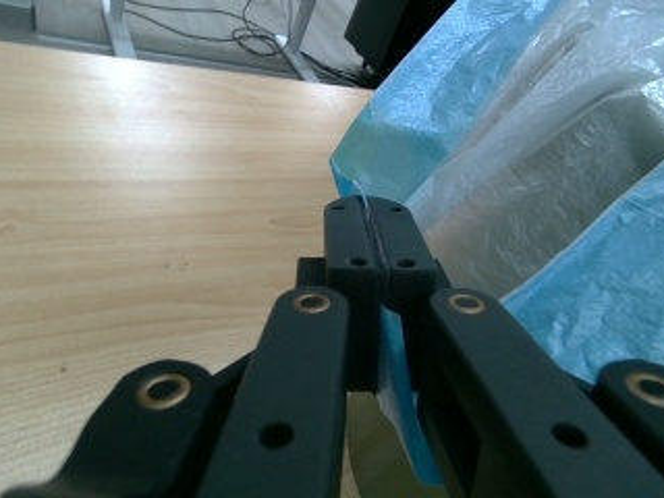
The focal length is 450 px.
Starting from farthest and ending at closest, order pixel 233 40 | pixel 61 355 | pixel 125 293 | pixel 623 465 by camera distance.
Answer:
pixel 233 40 > pixel 125 293 > pixel 61 355 > pixel 623 465

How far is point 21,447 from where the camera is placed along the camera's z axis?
0.590 feet

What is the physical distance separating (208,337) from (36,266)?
0.096 meters

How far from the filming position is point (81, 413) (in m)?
0.196

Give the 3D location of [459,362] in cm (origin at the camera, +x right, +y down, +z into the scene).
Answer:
(1.8, 1.6, 6.3)

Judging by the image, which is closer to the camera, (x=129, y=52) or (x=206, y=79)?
(x=206, y=79)

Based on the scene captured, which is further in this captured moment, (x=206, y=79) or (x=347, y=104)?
(x=347, y=104)

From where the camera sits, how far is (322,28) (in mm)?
2485

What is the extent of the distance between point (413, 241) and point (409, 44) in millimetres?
1877

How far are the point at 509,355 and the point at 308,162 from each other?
0.349 meters

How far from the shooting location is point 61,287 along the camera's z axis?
9.11 inches

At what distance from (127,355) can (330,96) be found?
0.375 m

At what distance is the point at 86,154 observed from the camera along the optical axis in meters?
0.301

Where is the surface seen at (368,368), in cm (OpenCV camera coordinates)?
(0.7, 2.4, 9.0)

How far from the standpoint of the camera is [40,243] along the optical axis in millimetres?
244

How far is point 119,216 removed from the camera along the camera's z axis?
277 millimetres

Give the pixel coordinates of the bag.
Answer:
(625,258)

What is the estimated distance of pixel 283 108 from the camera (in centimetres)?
44.4
